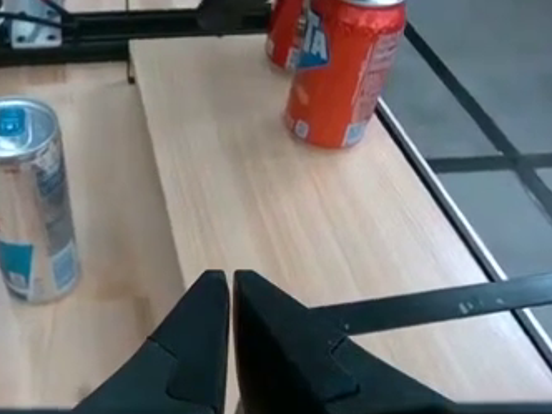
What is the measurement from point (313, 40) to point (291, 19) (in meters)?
0.090

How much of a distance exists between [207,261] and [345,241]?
9.5 centimetres

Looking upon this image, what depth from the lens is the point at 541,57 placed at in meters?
2.514

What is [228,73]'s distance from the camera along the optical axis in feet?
1.611

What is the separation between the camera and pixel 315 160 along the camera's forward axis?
42.7 cm

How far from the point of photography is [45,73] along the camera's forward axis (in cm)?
52.3

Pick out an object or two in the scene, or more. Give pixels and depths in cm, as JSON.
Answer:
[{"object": "orange can", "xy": [345, 64], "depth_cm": 38.4}]

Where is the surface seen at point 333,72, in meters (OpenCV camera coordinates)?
(0.039, -0.095, 0.391)

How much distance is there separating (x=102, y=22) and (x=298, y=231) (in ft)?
1.180

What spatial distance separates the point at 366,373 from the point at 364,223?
1.072 ft

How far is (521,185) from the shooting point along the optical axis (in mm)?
1882

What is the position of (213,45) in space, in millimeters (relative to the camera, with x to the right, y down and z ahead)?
(-62, -157, 522)

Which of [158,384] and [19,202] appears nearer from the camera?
[158,384]

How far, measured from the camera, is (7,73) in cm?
51.2

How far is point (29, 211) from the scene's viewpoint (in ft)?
0.928

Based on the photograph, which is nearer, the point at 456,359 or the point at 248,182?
the point at 456,359

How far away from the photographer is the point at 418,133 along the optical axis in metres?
1.985
